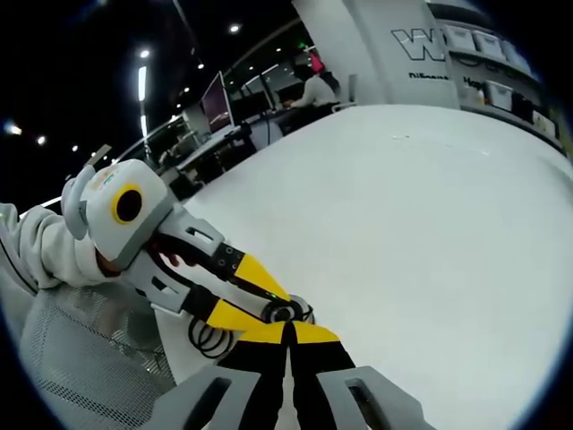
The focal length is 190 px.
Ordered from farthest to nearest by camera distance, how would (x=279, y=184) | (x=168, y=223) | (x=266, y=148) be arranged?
(x=266, y=148) → (x=279, y=184) → (x=168, y=223)

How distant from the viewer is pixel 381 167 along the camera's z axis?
11.00 inches

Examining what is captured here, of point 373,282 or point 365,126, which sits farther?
point 365,126

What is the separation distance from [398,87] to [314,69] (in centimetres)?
146.0

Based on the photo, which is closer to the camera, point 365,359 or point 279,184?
point 365,359

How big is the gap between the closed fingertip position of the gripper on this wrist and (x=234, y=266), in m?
0.06

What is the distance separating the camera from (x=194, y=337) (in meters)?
0.16

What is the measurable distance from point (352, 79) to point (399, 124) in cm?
189.7

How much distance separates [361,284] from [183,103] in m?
5.46

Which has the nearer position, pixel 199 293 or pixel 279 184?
pixel 199 293

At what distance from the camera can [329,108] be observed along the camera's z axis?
1.74 metres

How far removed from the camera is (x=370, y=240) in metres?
0.18

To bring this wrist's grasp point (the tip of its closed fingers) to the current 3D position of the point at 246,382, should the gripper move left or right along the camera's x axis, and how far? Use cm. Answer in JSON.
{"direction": "left", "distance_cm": 1.8}

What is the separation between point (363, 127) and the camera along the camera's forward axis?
489 mm

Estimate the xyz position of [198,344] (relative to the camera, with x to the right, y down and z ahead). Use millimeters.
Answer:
(-92, 118, 150)

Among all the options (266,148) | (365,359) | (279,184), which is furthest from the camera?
(266,148)

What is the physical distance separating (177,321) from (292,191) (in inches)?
10.33

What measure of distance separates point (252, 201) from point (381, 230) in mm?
236

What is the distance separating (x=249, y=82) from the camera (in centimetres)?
327.8

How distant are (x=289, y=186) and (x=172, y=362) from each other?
321mm

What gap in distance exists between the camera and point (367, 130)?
45.8cm

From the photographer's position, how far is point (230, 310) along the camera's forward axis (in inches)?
4.52

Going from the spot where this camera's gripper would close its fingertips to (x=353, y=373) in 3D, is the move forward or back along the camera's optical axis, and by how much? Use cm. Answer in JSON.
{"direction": "back", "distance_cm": 7.6}

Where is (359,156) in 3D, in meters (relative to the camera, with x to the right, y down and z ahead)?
(0.139, -0.142, 0.337)

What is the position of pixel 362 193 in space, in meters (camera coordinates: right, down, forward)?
(0.101, -0.049, 0.245)

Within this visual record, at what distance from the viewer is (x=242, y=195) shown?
0.38m

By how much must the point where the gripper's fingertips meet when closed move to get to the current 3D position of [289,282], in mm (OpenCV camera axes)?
(-3, -9, 53)
